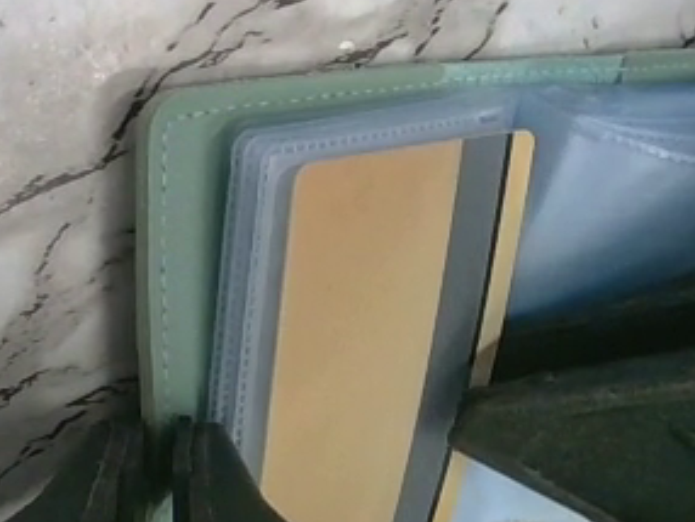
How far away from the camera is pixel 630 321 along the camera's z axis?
183 mm

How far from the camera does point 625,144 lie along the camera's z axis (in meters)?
0.195

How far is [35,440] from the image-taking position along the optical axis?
0.138 metres

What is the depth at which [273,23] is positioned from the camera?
14.0 cm

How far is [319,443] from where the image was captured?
6.49 inches

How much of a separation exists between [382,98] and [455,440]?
0.209 feet

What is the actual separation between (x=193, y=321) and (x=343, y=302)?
25mm

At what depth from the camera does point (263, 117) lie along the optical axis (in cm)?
14.2

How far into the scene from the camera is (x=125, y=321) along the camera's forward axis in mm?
141

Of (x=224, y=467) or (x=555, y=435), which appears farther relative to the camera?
(x=555, y=435)

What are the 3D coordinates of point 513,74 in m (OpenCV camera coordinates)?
(0.029, -0.033, 0.176)

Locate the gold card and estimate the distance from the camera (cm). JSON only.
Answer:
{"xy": [358, 336], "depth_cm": 16.1}

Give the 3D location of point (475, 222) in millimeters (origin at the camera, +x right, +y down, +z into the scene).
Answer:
(22, -7, 171)

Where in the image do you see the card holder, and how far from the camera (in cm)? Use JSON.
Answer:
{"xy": [176, 212], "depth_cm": 13.6}

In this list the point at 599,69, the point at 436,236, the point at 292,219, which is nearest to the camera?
the point at 292,219

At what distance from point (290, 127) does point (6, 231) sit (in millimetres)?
45

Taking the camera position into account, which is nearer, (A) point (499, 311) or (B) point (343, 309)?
(B) point (343, 309)

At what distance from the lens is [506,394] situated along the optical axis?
17.1cm

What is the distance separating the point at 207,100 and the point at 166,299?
0.098 ft
